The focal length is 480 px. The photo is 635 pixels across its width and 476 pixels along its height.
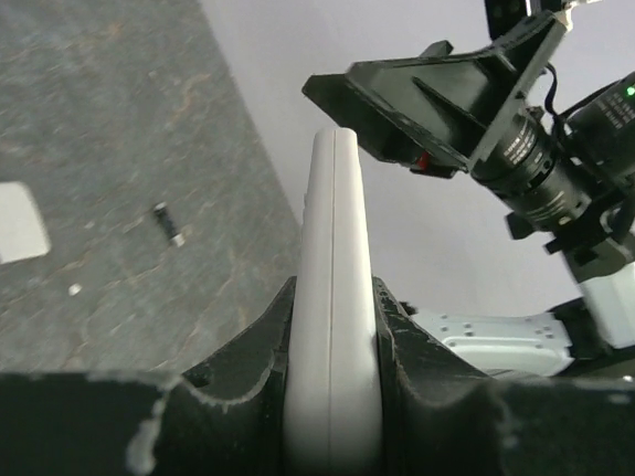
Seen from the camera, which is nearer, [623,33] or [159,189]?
[159,189]

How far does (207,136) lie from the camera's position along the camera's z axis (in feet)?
1.93

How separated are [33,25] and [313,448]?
1.403ft

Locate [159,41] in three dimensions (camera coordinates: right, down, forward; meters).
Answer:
(-0.185, -0.232, 0.564)

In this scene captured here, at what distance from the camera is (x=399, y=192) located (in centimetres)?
78.6

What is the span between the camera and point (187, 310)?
0.43m

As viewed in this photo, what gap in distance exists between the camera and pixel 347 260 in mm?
109

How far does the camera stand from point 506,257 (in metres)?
0.77

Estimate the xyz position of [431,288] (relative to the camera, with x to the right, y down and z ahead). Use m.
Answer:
(0.198, 0.088, 0.814)

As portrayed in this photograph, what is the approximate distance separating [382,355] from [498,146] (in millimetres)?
247

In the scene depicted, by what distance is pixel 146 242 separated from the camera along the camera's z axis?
41.4 cm

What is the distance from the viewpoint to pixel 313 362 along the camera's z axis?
0.09 metres

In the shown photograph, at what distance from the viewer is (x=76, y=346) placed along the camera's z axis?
0.32 meters

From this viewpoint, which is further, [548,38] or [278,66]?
[278,66]

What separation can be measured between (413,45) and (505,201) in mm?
469

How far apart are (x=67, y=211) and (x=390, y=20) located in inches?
22.64

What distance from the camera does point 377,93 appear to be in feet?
0.79

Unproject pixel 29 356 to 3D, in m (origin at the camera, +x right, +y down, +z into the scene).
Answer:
(-0.166, 0.068, 0.283)

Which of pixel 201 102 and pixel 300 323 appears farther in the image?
pixel 201 102

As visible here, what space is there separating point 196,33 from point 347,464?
69.2cm

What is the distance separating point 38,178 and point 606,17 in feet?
2.44

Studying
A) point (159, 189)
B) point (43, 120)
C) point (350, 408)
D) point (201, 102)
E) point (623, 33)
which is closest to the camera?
point (350, 408)

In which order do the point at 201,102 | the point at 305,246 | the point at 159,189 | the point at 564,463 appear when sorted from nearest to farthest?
the point at 564,463 → the point at 305,246 → the point at 159,189 → the point at 201,102
